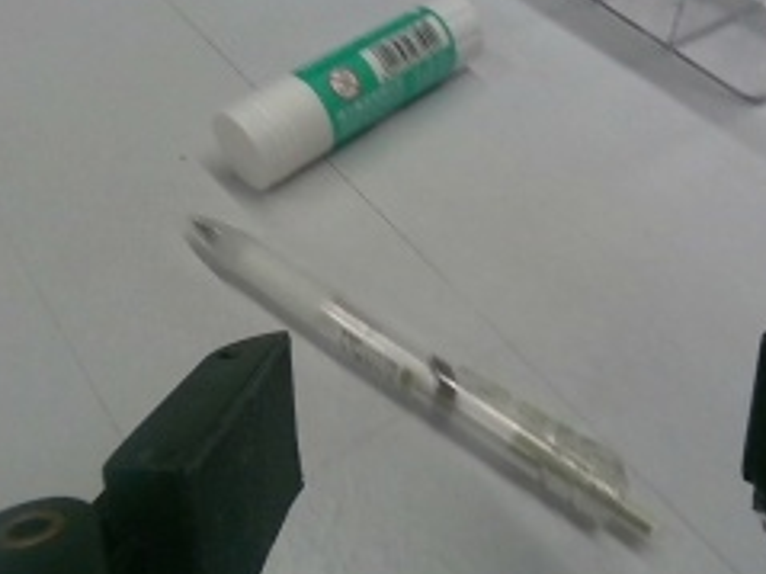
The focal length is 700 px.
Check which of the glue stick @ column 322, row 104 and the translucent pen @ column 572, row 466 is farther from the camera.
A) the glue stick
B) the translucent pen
A)
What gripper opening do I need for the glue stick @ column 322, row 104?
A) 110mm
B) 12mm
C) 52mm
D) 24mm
D)
